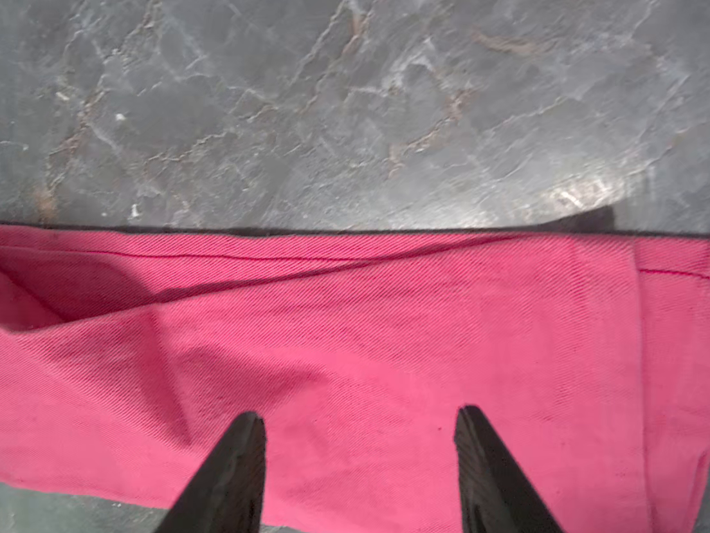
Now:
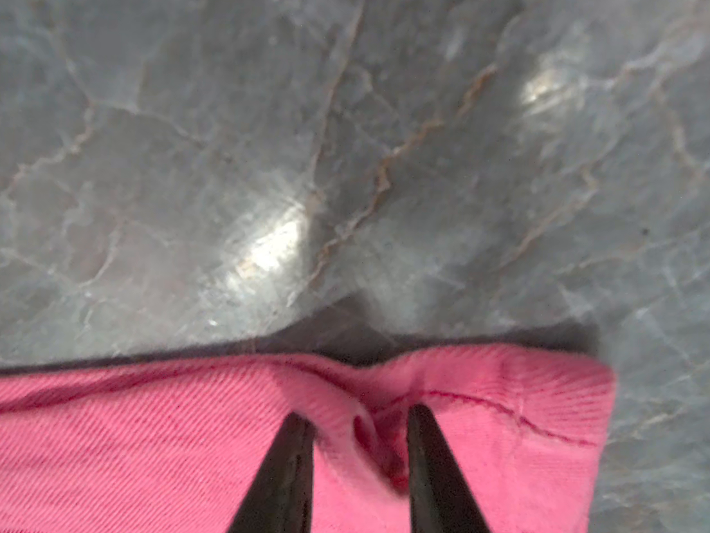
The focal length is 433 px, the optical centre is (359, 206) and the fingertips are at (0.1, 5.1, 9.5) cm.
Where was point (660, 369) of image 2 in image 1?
out of view
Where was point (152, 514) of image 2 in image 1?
[451, 345]
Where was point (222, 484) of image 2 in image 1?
[502, 321]
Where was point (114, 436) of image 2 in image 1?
[460, 272]
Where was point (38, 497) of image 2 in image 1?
[390, 320]
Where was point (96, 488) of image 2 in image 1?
[431, 315]
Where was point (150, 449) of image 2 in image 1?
[478, 286]
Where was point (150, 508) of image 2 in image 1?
[452, 339]
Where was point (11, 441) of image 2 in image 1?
[393, 276]
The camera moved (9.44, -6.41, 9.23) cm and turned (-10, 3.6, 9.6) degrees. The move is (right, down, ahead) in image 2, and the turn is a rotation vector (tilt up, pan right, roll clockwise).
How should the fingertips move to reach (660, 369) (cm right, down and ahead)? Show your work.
Match in image 1: out of view, so can't triangulate
Estimated depth ≈ 9.1 cm
Right of the camera ≈ 6.4 cm
Down from the camera ≈ 3.2 cm
From the fingertips = (right, down, depth) - fingertips = (6.4, 3.2, 9.1) - (0.1, 5.1, 9.5) = (6.3, -1.9, -0.4) cm
Between the fingers? no
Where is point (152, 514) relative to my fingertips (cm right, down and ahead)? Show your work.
Match in image 1: (451, 345)
Lens distortion: small
With the camera's turn undone = (451, 345) rotated by (10, -3.6, -9.6) degrees = (435, 250)
Parallax in x = 435 - 152 = 283 px
Pixels from centre = 435 - 359 = 76 px
Depth = (focal length · move right - pixels from centre · move ahead) / parallax = (433 · 9.44 - 76 · 9.23) / 283 = (4087.52 - 701.48) / 283 = 3386.04 / 283 = 12.0 cm
Right of the camera ≈ -5.7 cm
Down from the camera ≈ 8.0 cm
From the fingertips = (right, down, depth) - fingertips = (-5.7, 8.0, 12.0) - (0.1, 5.1, 9.5) = (-5.8, 2.9, 2.5) cm
Between the fingers? no
